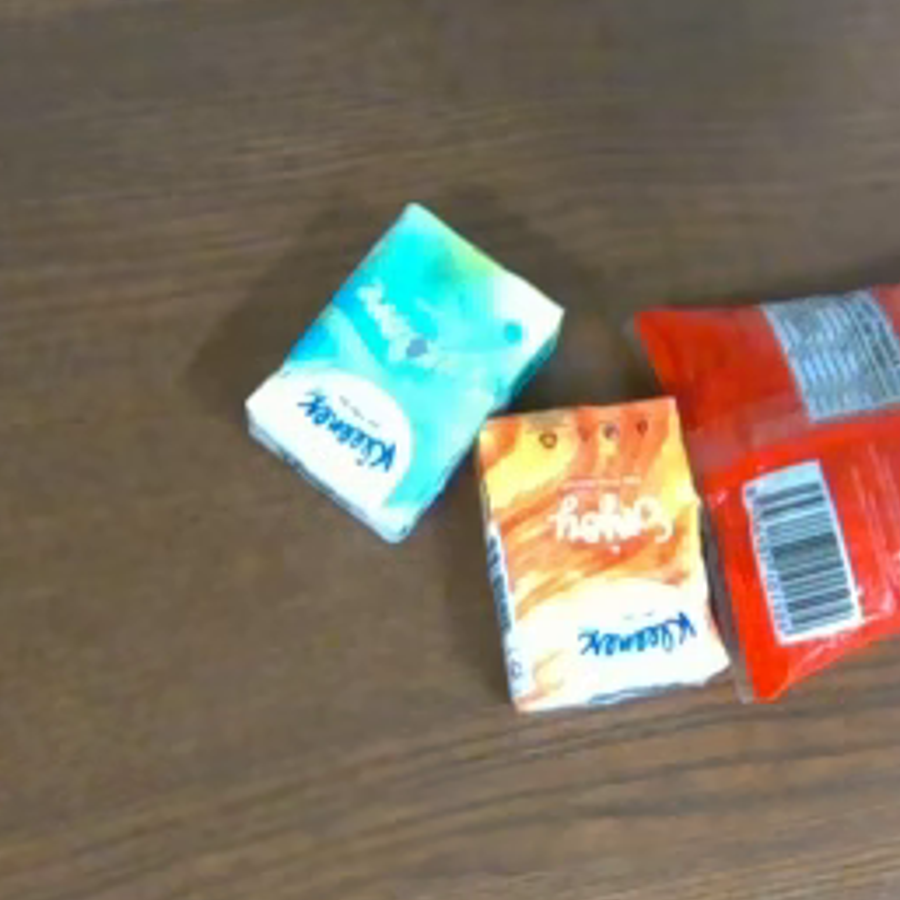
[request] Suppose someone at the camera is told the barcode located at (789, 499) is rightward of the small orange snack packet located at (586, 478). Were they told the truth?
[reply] yes
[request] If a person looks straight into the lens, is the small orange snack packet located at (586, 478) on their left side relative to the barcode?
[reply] no
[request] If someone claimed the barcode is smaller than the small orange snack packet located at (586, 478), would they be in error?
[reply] no
